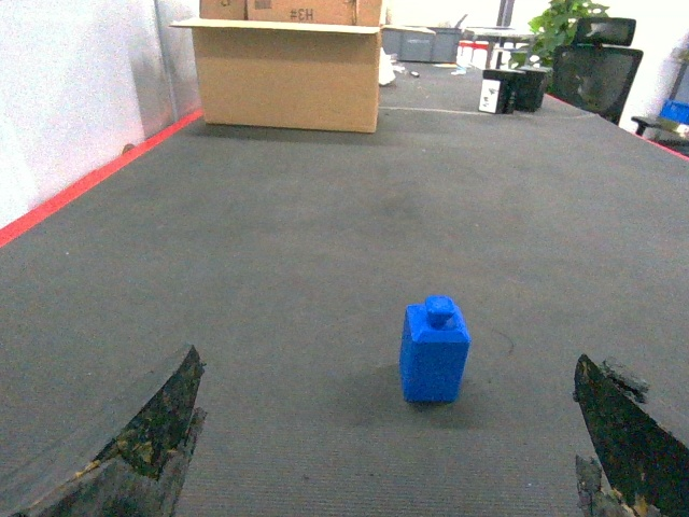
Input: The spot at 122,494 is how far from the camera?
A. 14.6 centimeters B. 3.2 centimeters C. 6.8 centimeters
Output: C
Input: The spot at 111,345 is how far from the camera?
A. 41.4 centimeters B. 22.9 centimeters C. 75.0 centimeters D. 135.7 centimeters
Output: A
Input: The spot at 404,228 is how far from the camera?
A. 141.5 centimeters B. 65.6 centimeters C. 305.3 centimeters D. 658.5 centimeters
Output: B
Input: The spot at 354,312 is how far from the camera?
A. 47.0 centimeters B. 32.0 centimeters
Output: A
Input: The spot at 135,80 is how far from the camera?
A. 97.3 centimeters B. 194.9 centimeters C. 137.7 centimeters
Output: A
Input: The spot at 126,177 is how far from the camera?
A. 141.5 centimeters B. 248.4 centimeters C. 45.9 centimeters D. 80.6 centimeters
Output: D
